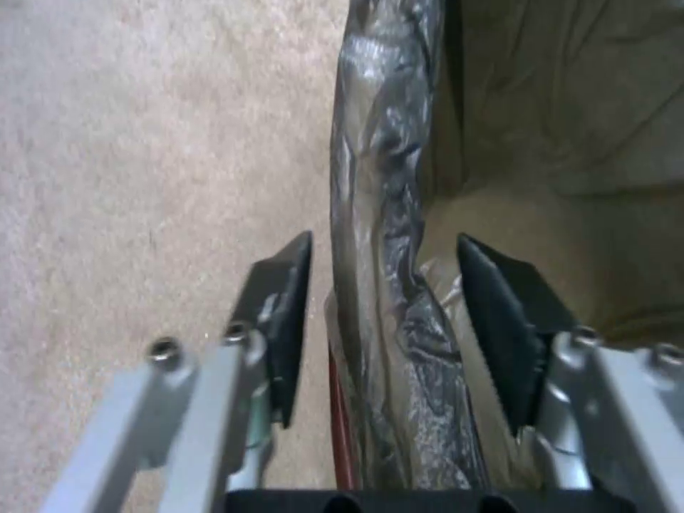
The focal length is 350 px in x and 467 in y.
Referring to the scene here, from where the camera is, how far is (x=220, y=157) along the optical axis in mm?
371

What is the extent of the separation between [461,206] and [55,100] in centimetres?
43.2

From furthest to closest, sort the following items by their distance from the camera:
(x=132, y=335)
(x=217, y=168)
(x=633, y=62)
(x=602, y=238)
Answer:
(x=217, y=168)
(x=132, y=335)
(x=602, y=238)
(x=633, y=62)

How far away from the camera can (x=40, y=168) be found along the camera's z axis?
0.349m

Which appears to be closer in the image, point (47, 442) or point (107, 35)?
point (47, 442)

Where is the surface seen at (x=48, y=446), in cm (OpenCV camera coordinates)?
(-23.5, 11.0, 27.7)

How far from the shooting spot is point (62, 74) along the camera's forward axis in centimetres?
38.5

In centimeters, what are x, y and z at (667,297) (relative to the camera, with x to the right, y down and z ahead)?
(20.4, 1.6, 21.6)

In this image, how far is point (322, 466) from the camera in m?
0.294

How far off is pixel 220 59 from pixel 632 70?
15.27 inches

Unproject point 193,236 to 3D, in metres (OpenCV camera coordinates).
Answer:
(-0.145, -0.019, 0.340)

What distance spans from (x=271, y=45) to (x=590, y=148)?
347mm

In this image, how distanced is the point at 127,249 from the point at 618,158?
398 millimetres

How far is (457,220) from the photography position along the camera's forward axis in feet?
0.986

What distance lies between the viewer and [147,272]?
0.324 metres

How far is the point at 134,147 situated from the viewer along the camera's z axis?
0.365 m

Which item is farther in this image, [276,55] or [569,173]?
[276,55]

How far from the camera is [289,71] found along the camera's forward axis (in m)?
0.414

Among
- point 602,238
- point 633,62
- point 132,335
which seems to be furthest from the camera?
point 132,335

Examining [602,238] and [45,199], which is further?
[45,199]

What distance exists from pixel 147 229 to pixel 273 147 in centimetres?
14.1

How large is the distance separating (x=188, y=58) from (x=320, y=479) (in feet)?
1.226

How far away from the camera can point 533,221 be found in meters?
0.268
